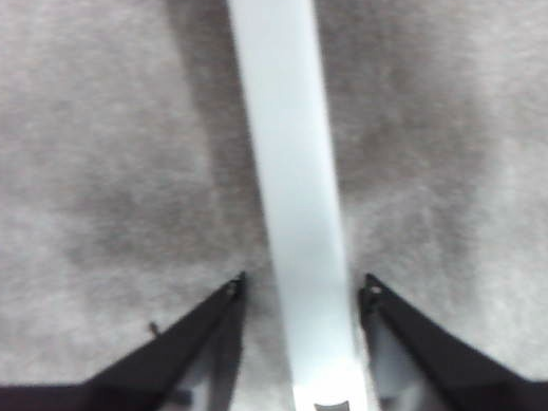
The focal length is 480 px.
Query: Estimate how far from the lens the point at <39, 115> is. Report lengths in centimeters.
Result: about 12.9 cm
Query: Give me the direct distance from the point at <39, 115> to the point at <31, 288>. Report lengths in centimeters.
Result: about 4.6 cm
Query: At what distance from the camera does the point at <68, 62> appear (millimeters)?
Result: about 128 mm
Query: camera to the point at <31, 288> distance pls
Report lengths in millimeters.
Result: about 133 mm
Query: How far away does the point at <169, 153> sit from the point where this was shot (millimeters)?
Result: about 130 mm
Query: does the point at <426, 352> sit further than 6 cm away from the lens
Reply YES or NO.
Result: YES
